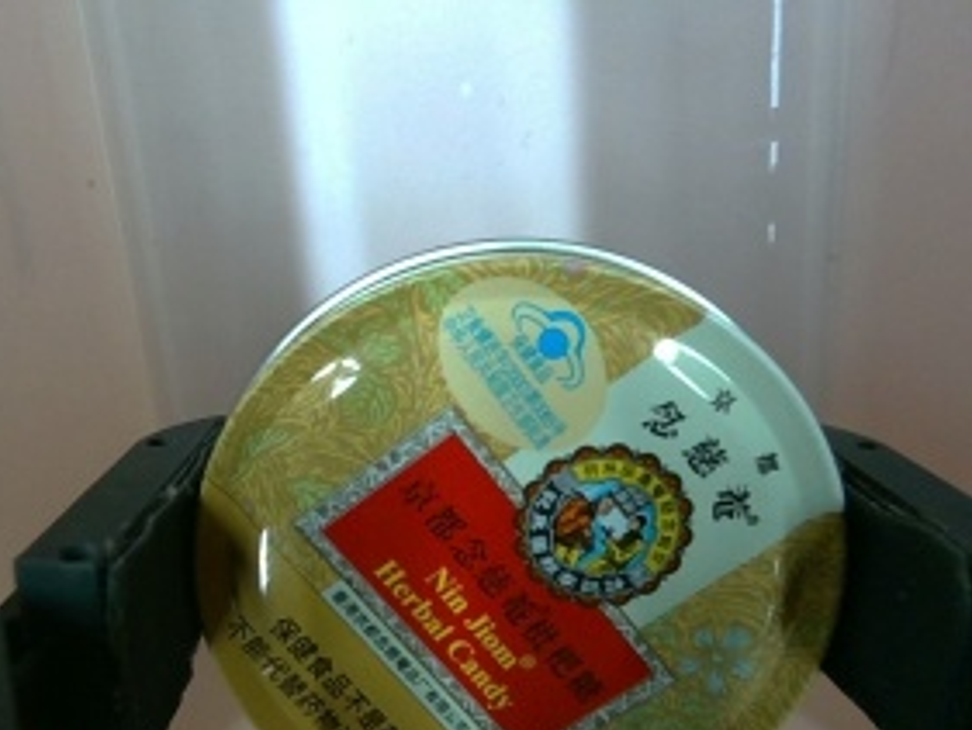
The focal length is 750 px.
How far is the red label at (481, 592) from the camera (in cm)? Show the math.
True span ≈ 3.1 cm
Edges: (388, 480), (582, 714)
Apparent span = sqrt((582 - 388)^2 + (714 - 480)^2) = 304 px
Distance = focal length * true span / apparent span = 750 * 3.1 / 304 = 7.6 cm
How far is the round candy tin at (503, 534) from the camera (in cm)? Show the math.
True span ≈ 6.2 cm
Edges: (202, 534), (842, 534)
Apparent span = 842 - 202 = 640 px
Distance = focal length * true span / apparent span = 750 * 6.2 / 640 = 7.3 cm
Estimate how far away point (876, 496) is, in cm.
7.3
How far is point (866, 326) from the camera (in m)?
0.151
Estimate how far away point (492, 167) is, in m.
0.148
